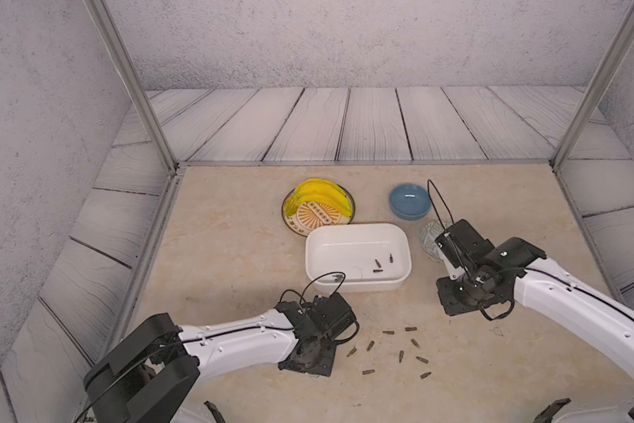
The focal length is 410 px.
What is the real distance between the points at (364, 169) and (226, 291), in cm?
52.0
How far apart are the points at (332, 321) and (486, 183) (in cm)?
70.4
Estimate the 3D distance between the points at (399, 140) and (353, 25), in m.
0.374
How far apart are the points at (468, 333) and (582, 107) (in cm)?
68.6
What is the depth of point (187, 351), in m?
0.461
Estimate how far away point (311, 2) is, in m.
0.915
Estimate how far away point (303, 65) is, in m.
1.031
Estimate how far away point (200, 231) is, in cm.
108.4
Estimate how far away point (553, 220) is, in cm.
110.0
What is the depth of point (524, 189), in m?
1.172
